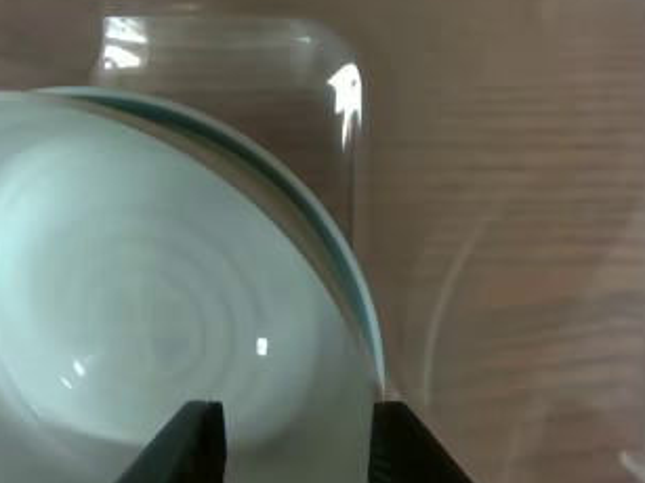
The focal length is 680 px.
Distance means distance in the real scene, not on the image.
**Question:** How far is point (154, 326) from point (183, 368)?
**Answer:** 0.5 inches

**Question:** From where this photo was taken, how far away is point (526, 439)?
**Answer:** 8.1 inches

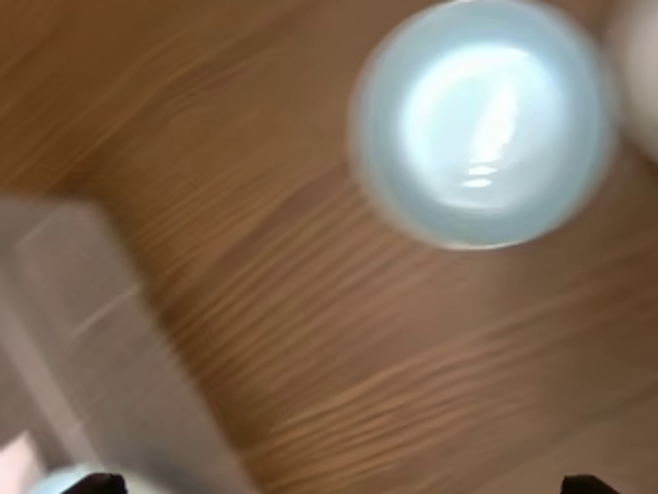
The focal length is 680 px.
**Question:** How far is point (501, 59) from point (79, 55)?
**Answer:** 10.5 inches

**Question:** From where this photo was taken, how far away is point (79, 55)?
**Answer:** 17.3 inches

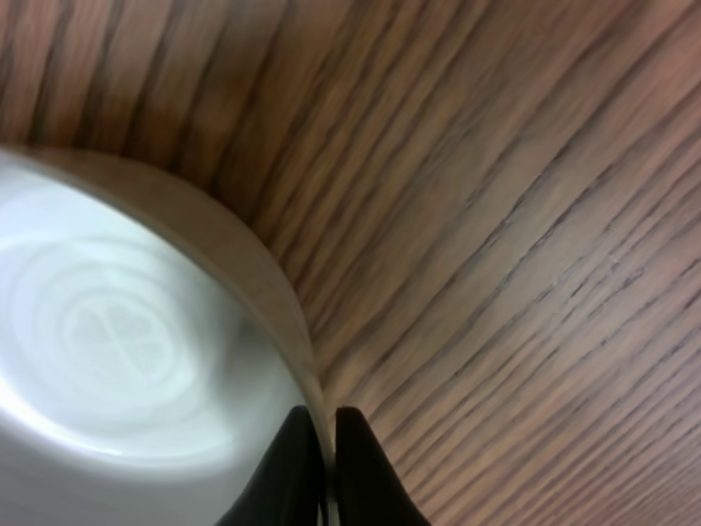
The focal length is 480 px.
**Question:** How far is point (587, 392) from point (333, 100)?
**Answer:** 3.9 inches

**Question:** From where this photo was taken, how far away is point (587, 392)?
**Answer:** 5.1 inches

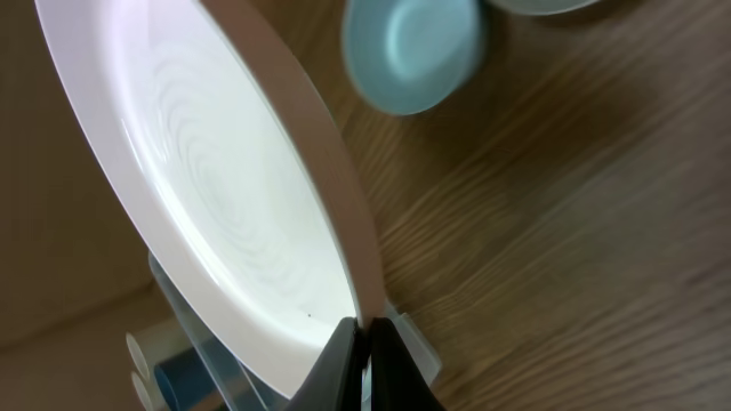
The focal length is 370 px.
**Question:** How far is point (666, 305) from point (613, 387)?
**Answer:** 3.4 inches

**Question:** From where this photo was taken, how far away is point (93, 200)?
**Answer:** 25.3 inches

